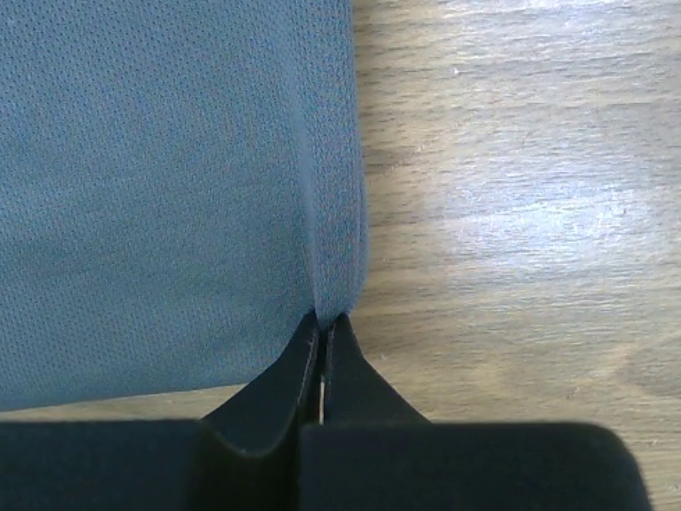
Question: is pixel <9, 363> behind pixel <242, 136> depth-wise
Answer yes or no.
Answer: Yes.

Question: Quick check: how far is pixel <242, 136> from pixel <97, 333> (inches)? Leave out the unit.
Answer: 2.8

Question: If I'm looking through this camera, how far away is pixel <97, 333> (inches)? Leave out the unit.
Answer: 6.0

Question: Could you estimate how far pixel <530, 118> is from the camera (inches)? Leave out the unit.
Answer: 5.1

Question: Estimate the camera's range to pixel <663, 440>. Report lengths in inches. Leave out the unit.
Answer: 6.5

